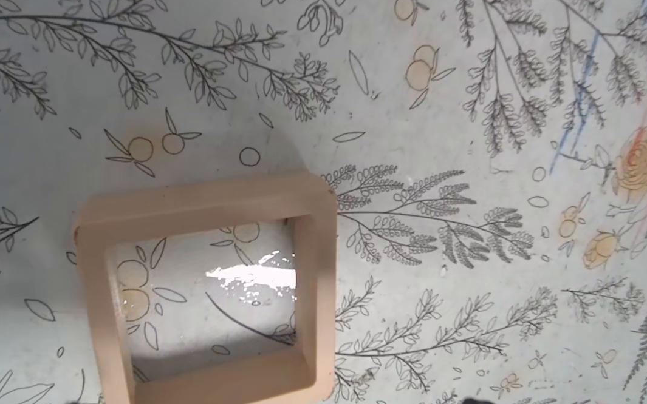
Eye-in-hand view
**Question:** Distance of the spot at pixel (495, 185) from the lens?
**Answer:** about 6.5 inches

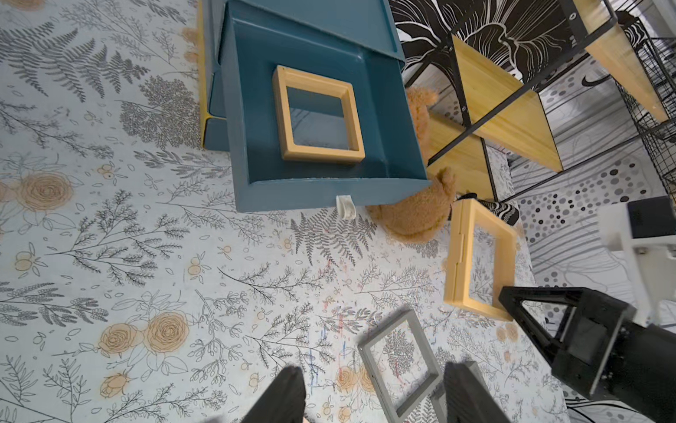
**Question:** Distance of the spot at pixel (73, 3) from the lens?
**Answer:** about 16.1 inches

